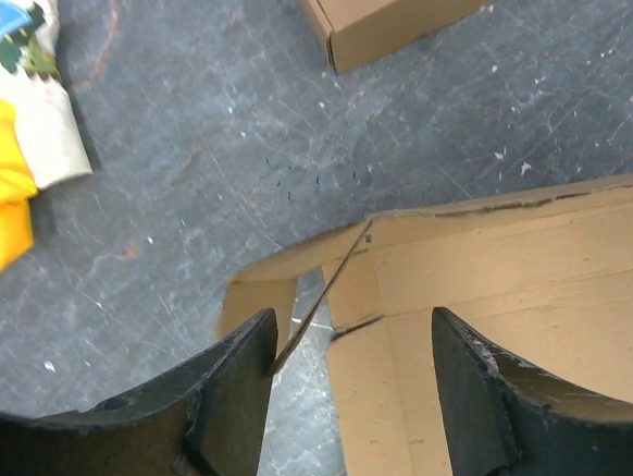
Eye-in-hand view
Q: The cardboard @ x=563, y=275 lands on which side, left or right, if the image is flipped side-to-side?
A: left
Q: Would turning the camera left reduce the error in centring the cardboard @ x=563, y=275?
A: no
